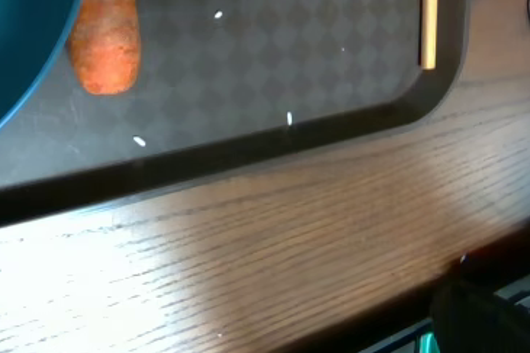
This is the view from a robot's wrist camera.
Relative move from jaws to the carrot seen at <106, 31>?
It needs 1.5 in to the left, 1.2 in up and 4.1 in forward.
